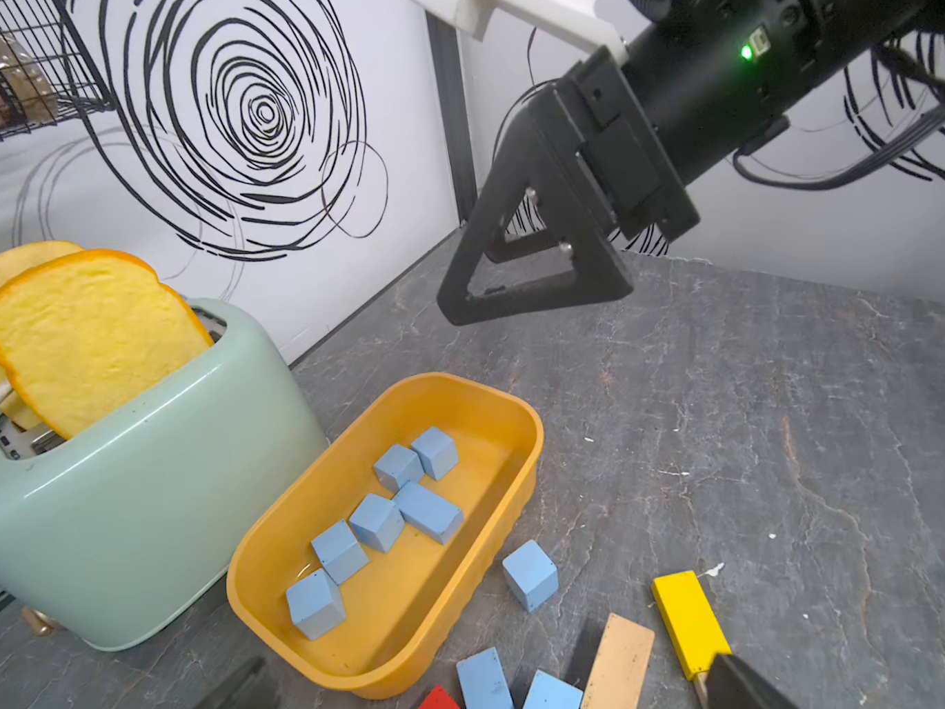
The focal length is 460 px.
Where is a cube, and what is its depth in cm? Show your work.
Position in the image: (528, 567)
Endpoints: (513, 552), (548, 598)
Size in pixels = sqrt((548 - 513)**2 + (598 - 552)**2) = 58 px
Actual size ~ 4.0 cm
Depth = focal length * actual size / size in pixels = 460 * 4.0 / 58 = 31.7 cm
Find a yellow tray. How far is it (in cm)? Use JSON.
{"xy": [408, 594], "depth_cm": 36.3}
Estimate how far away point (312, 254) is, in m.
0.62
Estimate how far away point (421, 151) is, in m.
0.73
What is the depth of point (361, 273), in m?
0.70
